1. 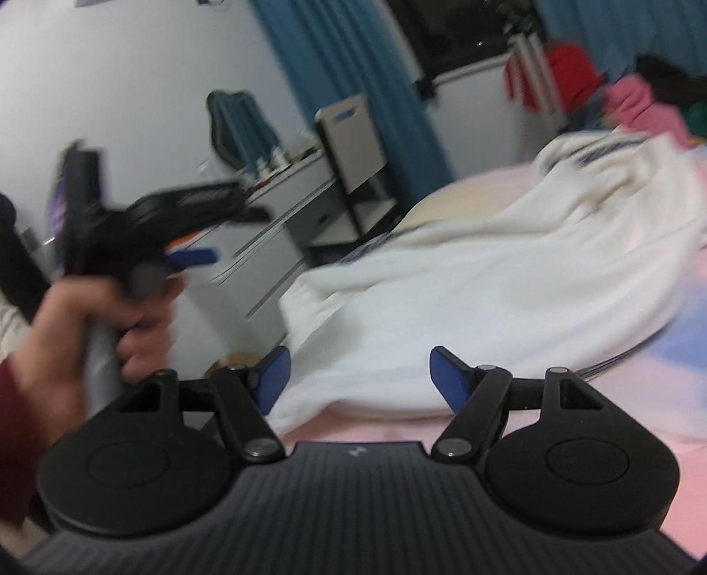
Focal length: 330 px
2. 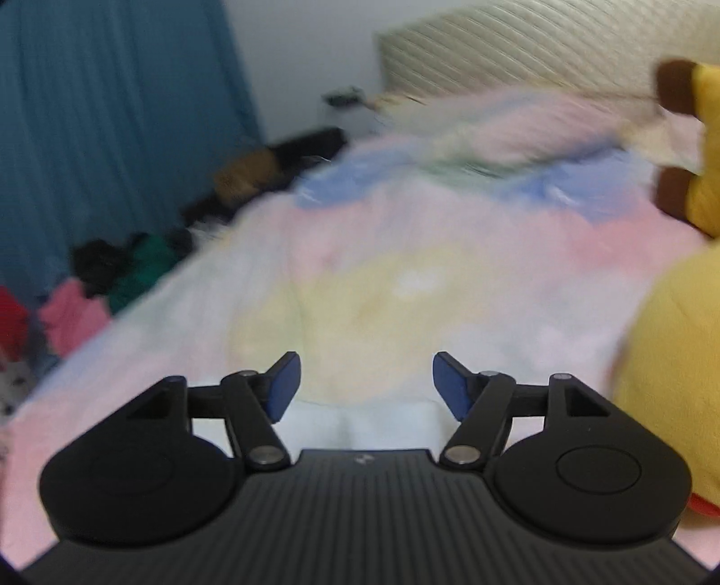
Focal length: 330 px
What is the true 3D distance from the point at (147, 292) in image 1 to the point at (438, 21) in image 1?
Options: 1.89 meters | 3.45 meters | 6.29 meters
1.89 meters
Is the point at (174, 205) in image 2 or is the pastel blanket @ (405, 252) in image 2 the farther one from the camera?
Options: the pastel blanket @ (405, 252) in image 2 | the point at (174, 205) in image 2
the point at (174, 205) in image 2
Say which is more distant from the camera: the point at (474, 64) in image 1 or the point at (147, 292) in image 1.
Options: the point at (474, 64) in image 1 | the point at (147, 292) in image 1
the point at (474, 64) in image 1
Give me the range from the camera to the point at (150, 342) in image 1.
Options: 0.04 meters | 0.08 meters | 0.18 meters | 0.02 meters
0.18 meters
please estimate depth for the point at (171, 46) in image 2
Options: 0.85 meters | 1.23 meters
1.23 meters
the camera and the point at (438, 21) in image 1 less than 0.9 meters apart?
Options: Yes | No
No
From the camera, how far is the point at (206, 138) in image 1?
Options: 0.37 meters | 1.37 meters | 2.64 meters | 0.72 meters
1.37 meters
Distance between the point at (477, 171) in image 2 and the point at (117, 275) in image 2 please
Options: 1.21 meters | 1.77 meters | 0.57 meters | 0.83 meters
1.21 meters
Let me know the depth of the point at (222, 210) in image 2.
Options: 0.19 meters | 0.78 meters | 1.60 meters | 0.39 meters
1.60 meters
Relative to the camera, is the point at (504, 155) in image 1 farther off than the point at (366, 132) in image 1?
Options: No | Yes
Yes
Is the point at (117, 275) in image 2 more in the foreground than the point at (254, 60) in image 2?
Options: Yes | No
Yes
